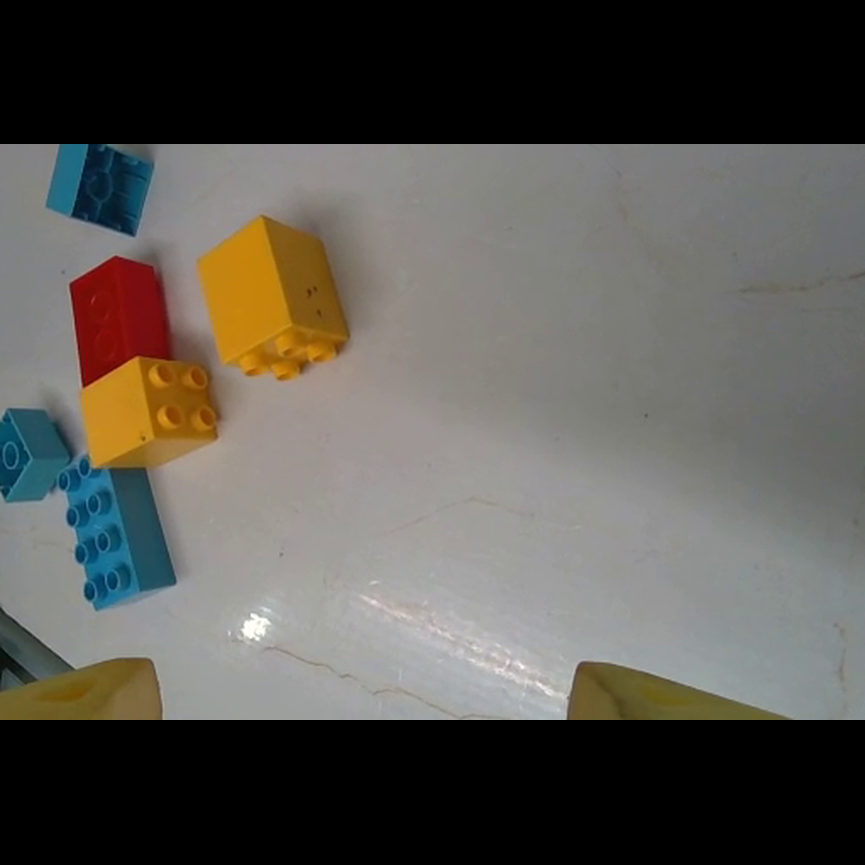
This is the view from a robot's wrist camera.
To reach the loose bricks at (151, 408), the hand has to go left.
